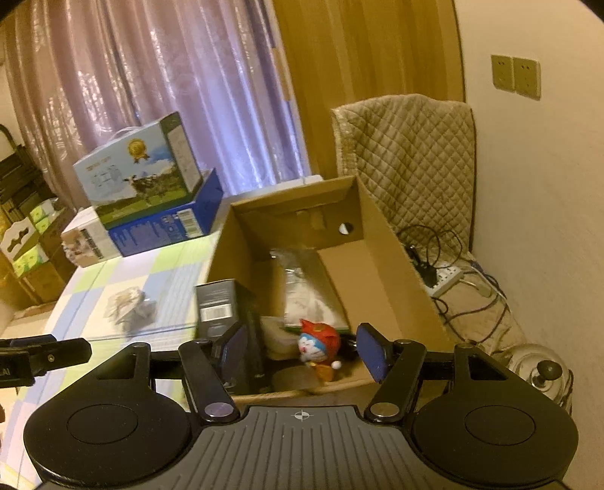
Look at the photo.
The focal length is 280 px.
the barcode located at (x=187, y=218) observed depth (millimeters) = 613
breadth of the toy located at (x=319, y=339) (millimeters) = 42
lens-to-toy located at (x=319, y=339) distance (millimeters) = 289
